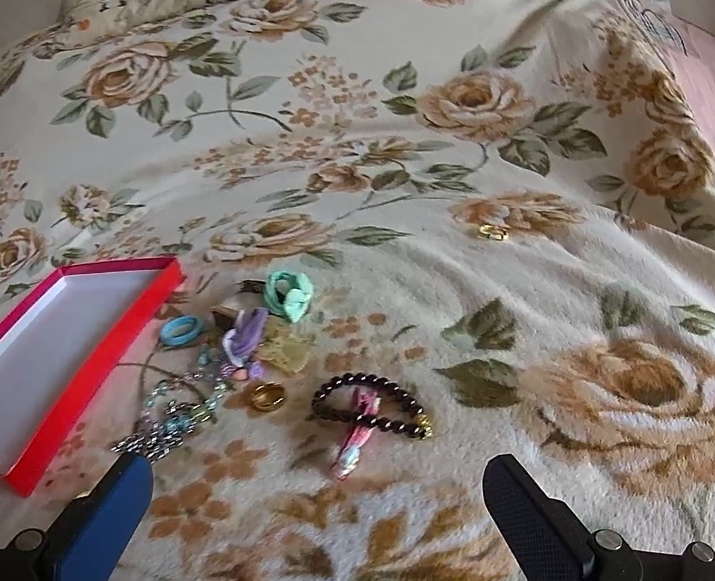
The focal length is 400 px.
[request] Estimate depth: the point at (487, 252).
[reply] 0.348 meters
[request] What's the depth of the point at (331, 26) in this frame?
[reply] 0.552 meters
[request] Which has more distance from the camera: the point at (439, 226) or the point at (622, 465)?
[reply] The point at (439, 226)
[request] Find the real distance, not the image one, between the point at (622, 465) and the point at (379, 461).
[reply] 0.136 meters
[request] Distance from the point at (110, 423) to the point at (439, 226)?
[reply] 0.348 meters
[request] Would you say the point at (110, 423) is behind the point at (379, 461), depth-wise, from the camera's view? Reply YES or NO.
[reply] YES
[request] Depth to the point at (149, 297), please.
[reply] 0.347 meters
